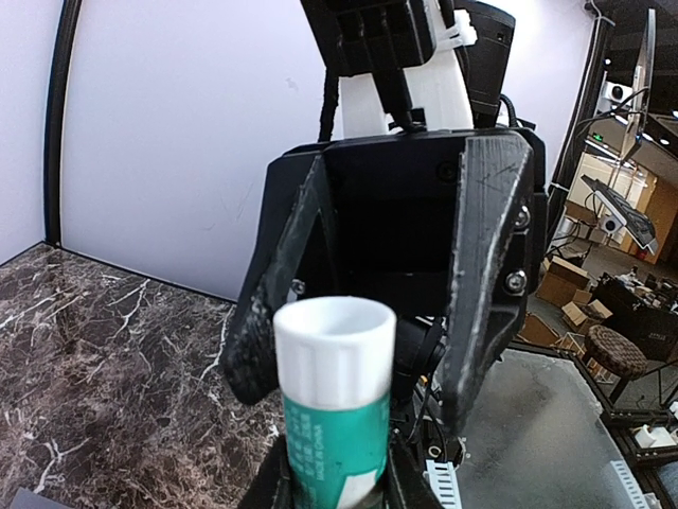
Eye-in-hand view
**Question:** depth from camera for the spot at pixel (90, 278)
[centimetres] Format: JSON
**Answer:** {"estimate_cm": 57.3}

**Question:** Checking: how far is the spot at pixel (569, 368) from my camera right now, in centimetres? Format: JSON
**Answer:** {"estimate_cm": 68.1}

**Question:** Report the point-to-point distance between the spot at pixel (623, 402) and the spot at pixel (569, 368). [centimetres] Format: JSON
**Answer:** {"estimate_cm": 188.5}

